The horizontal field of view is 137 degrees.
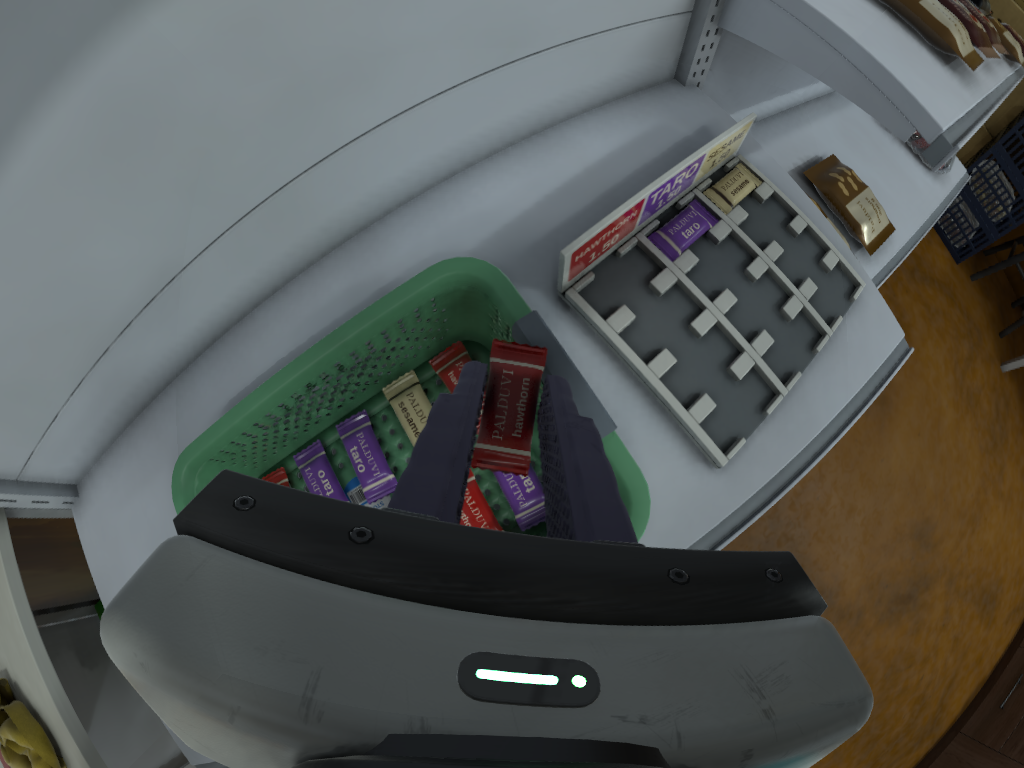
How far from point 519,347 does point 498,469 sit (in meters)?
0.062

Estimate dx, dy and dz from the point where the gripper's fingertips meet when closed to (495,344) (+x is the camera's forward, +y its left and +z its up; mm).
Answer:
(6, 9, 23)

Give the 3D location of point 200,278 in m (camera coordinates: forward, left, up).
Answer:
(0.270, 0.247, 0.084)

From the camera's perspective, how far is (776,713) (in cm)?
4.1

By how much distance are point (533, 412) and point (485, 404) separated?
0.024m

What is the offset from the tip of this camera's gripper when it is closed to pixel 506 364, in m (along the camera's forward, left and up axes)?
(0.001, 0.003, 0.013)

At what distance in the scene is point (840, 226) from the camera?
1.682ft

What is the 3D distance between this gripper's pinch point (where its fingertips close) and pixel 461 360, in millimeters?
104

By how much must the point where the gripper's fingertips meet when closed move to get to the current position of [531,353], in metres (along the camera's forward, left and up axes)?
(0.008, -0.009, 0.019)

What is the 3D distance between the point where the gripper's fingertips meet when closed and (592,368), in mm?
120

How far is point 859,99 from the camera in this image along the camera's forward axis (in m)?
0.212

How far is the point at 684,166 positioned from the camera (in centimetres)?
26.8

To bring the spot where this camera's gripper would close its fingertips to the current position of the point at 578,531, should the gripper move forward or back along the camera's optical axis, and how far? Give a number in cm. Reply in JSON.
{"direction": "back", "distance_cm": 11.1}

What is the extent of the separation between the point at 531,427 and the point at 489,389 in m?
0.027

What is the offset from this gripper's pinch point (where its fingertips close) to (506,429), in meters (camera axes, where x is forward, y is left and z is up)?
(-0.007, 0.003, -0.018)

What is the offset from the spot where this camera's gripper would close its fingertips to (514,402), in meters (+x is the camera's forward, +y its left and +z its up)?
(-0.004, -0.001, -0.005)

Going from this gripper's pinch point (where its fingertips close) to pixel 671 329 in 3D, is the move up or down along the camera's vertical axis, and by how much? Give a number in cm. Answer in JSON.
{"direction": "up", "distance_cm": 4.5}

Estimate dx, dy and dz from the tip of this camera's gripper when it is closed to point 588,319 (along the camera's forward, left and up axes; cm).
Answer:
(10.0, -5.6, 5.1)

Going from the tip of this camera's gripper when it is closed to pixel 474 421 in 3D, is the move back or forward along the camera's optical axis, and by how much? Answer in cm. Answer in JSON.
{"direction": "back", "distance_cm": 6.5}

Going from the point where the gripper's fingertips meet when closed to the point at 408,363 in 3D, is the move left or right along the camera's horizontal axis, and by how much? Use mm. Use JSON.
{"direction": "left", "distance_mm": 78}
